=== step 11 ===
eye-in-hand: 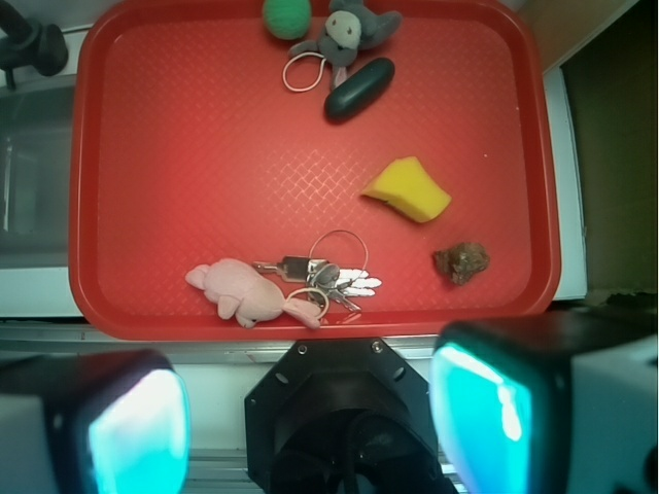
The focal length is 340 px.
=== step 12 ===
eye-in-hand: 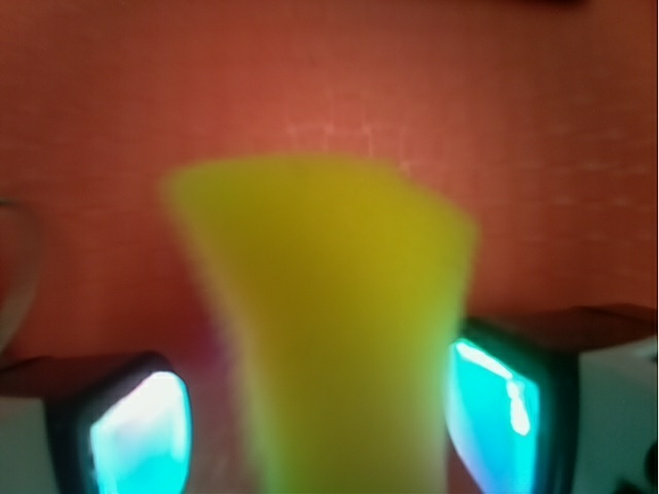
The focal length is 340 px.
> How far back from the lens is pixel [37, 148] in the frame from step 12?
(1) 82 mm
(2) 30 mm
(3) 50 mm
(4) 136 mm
(1)
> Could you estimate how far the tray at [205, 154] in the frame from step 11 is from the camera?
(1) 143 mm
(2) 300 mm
(2)
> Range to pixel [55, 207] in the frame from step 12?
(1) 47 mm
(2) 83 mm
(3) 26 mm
(2)
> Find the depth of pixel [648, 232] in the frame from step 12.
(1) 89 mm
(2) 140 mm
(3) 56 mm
(1)
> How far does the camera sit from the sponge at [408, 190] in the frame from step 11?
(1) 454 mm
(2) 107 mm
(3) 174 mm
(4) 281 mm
(4)
